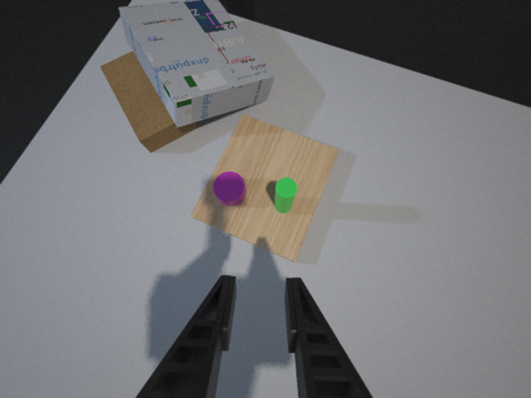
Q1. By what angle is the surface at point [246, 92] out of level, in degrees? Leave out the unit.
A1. 90

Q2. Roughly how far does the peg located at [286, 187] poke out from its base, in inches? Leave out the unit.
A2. 1.9

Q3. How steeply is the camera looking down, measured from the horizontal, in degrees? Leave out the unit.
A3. 74

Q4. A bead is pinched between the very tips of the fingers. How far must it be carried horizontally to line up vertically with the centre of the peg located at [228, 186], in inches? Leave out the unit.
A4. 3.3

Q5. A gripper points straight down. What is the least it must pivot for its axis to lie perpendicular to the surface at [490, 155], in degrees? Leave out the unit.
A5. 0

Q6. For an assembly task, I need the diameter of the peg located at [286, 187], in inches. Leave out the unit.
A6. 0.6

